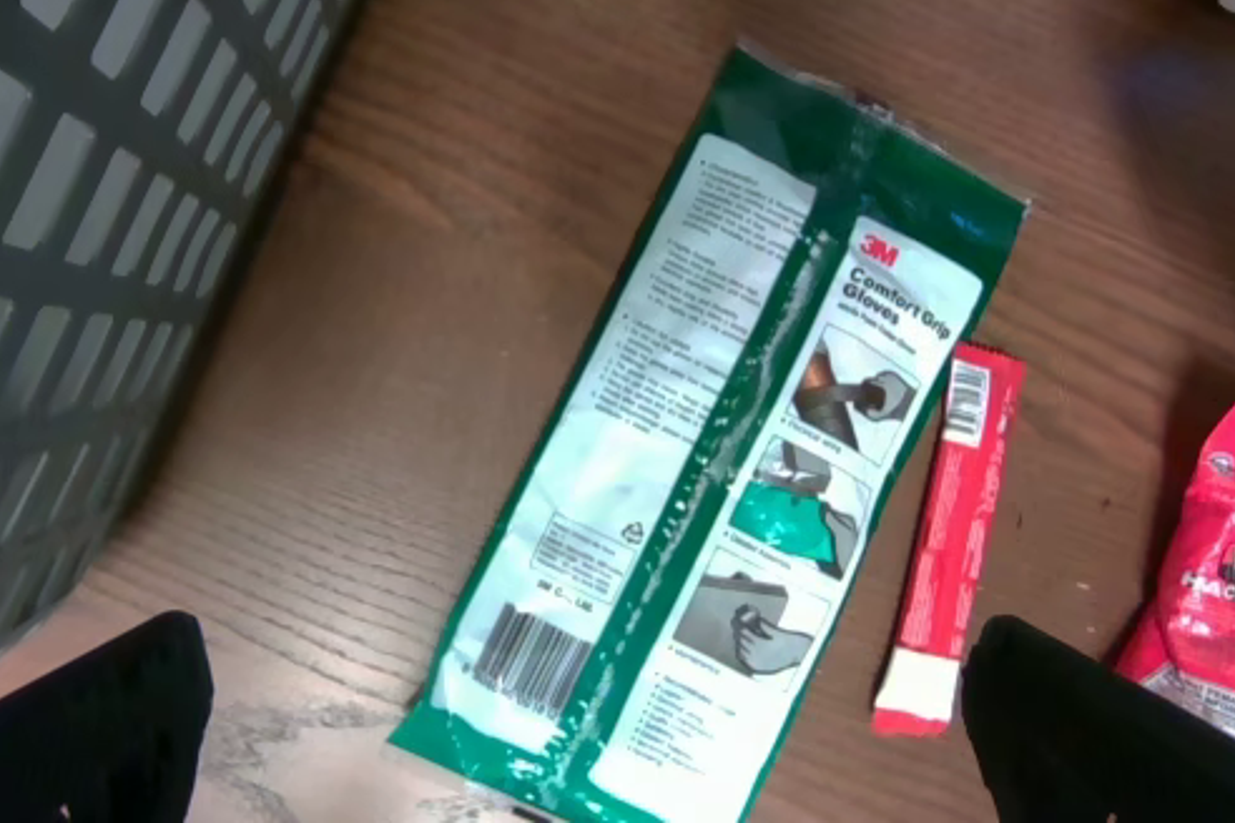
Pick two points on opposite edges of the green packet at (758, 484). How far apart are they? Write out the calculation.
Actual size ≈ 13.0 cm
Edges: (566, 391), (868, 538)
Apparent size = √((868 − 566)² + (538 − 391)²) = 336 px
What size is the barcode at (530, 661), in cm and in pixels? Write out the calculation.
Actual size ≈ 3.6 cm
Edges: (487, 640), (574, 684)
Apparent size = √((574 − 487)² + (684 − 640)²) = 97 px
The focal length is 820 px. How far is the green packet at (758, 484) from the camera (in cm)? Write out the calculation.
Depth = focal length × actual size / apparent size = 820 × 13.0 / 336 = 31.7 cm
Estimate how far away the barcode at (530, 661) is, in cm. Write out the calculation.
Depth = focal length × actual size / apparent size = 820 × 3.6 / 97 = 30.4 cm
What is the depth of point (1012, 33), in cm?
34.0
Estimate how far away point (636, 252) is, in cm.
32.0
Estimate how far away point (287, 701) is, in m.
0.309
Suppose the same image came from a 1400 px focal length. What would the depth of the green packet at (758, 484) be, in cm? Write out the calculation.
Depth = focal length × actual size / apparent size = 1400 × 13.0 / 336 = 54.2 cm
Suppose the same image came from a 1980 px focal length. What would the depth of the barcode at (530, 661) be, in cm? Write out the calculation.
Depth = focal length × actual size / apparent size = 1980 × 3.6 / 97 = 73.5 cm
